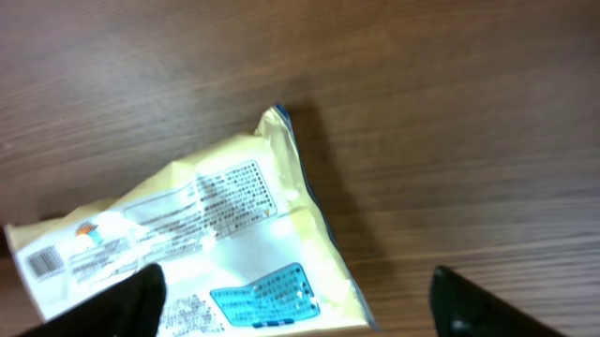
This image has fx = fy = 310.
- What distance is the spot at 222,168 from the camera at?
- About 7 inches from the camera.
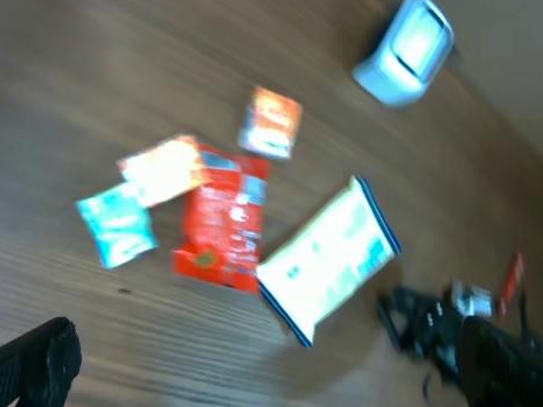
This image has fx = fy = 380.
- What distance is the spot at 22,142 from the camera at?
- About 14 inches from the camera.
